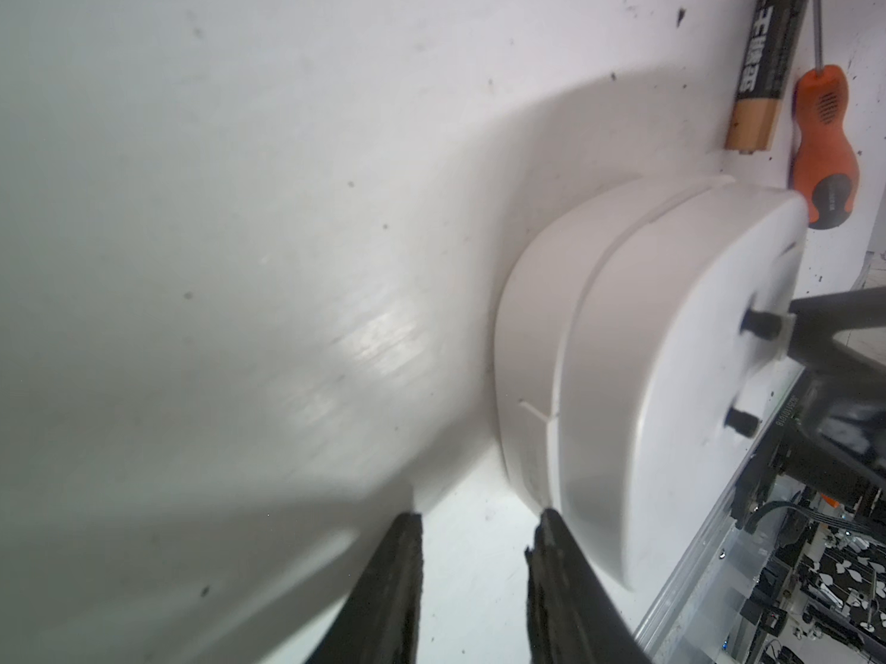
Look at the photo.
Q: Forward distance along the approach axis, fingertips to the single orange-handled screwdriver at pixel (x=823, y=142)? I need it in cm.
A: 14.0 cm.
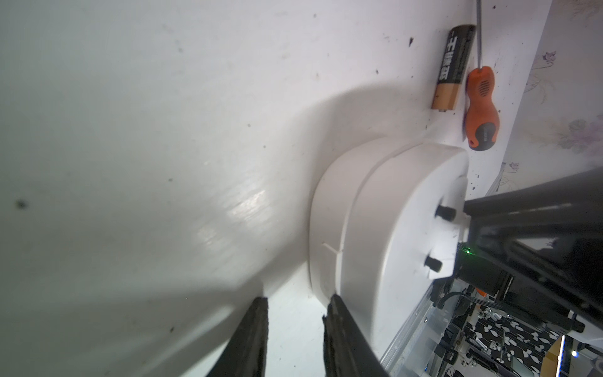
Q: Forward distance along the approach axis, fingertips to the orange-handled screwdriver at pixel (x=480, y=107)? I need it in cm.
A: 14.3 cm.
